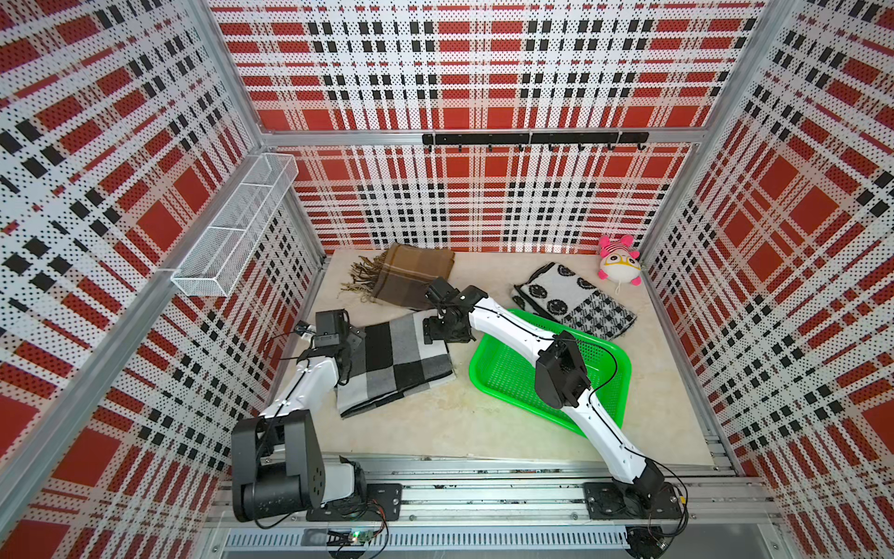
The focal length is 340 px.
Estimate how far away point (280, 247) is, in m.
1.04
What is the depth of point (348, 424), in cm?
87.0
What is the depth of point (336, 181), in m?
1.05
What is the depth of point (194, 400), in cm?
70.5
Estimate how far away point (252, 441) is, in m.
0.43
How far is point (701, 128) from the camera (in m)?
0.91
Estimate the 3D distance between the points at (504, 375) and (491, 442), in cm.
18.0
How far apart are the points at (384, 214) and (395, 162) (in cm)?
21.4
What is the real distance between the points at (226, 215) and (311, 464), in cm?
58.2
